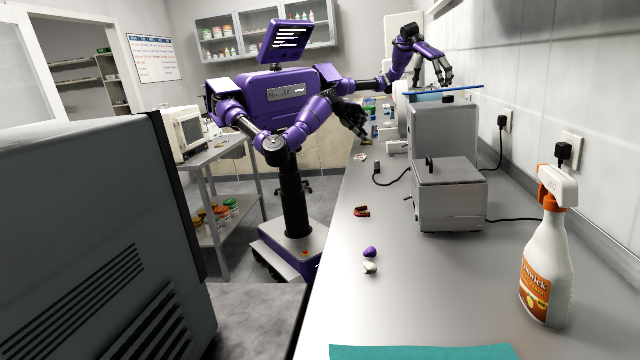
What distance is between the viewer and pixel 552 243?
0.518 m

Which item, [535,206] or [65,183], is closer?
[65,183]

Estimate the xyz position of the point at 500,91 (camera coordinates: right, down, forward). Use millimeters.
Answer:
(706, -346, 1239)

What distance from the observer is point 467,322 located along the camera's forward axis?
58.3 centimetres

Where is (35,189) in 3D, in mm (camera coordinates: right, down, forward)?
(-281, 9, 312)

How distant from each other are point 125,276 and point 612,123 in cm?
92.0

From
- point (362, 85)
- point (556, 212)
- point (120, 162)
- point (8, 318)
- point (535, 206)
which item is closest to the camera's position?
point (8, 318)

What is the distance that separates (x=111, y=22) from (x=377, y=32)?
10.052ft

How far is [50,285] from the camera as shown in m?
0.321

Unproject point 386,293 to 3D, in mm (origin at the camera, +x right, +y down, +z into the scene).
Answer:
(143, 244, 681)

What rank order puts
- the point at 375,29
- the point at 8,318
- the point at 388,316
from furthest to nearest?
the point at 375,29 > the point at 388,316 > the point at 8,318

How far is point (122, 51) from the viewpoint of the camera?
3575 millimetres

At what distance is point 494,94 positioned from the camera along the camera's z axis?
4.283ft

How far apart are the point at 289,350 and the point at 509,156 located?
1.059m

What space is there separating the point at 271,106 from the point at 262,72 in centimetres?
20.4

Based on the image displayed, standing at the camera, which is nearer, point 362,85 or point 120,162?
point 120,162

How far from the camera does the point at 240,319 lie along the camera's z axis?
2.171 feet

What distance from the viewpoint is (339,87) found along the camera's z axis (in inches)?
82.32

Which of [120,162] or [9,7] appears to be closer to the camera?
[120,162]

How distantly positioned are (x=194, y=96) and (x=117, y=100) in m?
1.190

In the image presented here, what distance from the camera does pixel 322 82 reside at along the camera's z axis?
2000mm

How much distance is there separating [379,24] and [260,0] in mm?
1581

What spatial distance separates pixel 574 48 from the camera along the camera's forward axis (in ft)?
2.498
